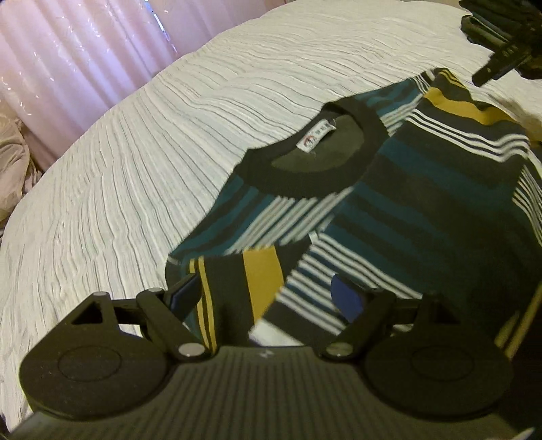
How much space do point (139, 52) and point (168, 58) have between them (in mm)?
188

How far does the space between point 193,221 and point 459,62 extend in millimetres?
476

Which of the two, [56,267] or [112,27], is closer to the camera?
[56,267]

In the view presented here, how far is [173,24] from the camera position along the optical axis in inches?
43.98

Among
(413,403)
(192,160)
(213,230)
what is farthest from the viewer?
(192,160)

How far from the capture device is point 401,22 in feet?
1.39

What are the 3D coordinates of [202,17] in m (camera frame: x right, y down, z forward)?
(-0.393, -1.274, 1.183)

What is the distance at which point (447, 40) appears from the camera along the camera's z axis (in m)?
0.32

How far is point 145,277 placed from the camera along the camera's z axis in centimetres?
24.2

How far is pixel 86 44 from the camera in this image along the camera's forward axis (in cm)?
88.6

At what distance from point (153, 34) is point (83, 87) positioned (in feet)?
1.67

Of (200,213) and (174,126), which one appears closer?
(200,213)

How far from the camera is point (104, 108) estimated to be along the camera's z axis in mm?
1174

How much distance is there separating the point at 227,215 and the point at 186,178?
0.11 metres

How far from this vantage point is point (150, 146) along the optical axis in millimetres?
416

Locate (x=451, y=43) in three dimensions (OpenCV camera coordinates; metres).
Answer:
(0.366, -0.352, 0.311)

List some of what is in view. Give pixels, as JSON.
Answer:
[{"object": "striped shirt", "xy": [423, 203]}]

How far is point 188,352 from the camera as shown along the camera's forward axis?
0.06 m
